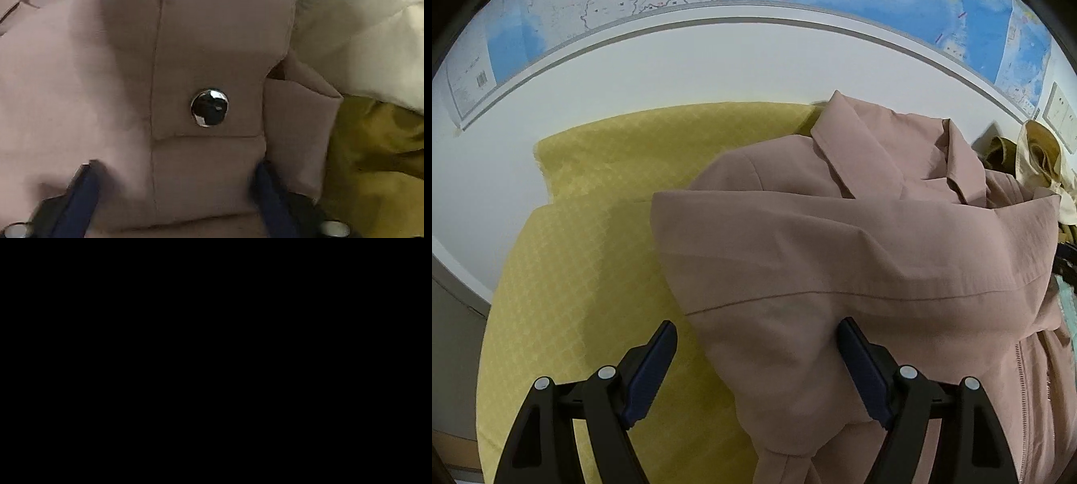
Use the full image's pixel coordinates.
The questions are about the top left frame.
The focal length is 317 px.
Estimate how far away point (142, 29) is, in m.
0.101
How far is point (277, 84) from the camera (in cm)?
11.0
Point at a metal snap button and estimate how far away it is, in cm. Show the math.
Location: (210, 108)
Edge pixels: (190, 108), (229, 108)
Apparent size = 229 - 190 = 39 px
Real size ≈ 1.3 cm
Depth = focal length · real size / apparent size = 317 · 1.3 / 39 = 10.6 cm
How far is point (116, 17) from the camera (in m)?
0.101
